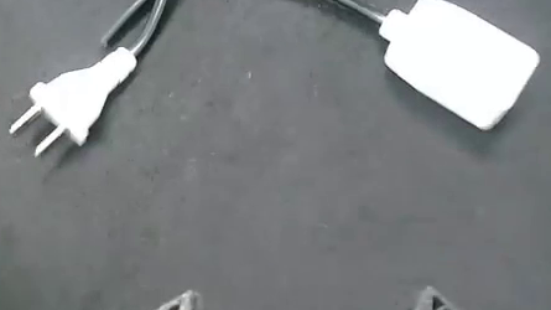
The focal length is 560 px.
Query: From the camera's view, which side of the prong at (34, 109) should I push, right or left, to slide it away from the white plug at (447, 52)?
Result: right
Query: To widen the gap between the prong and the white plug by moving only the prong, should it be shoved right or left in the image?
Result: left
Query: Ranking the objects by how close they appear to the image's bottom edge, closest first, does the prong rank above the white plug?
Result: yes
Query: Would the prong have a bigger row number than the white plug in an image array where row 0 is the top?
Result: yes
